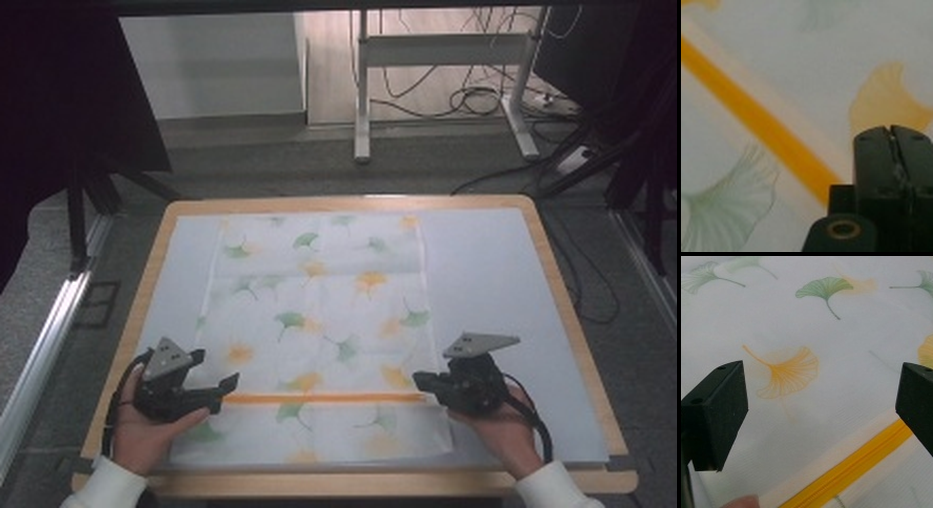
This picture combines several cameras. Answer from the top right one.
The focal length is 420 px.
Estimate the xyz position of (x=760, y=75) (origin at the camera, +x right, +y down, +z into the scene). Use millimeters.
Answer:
(-20, -22, 188)

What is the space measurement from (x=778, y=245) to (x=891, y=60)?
0.285 feet

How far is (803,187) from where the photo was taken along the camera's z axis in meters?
0.154

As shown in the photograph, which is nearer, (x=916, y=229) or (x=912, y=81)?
(x=916, y=229)

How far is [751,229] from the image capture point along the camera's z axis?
152 mm

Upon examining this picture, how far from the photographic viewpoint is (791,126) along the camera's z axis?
0.170m

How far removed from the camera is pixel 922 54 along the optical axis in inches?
6.71

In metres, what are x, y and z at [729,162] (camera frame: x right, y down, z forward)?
(-0.030, 0.015, 0.169)

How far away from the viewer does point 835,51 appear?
0.184 meters

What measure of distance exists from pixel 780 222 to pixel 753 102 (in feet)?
0.182

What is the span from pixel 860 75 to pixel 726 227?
0.080 m

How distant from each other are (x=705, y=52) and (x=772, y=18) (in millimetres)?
36

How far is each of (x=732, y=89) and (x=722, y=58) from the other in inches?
0.80

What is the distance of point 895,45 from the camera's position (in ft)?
0.580

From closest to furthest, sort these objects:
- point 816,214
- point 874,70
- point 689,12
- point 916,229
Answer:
1. point 916,229
2. point 816,214
3. point 874,70
4. point 689,12

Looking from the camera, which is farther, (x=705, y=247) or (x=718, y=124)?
(x=718, y=124)

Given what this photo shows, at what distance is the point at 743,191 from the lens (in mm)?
161

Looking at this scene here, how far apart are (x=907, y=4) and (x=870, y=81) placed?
4.5 centimetres

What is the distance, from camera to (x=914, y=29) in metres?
0.178

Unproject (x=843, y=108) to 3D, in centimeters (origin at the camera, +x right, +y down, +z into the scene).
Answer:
(1.5, -0.7, 16.7)

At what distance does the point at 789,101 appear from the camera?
0.579ft

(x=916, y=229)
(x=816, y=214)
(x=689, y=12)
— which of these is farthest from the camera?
(x=689, y=12)
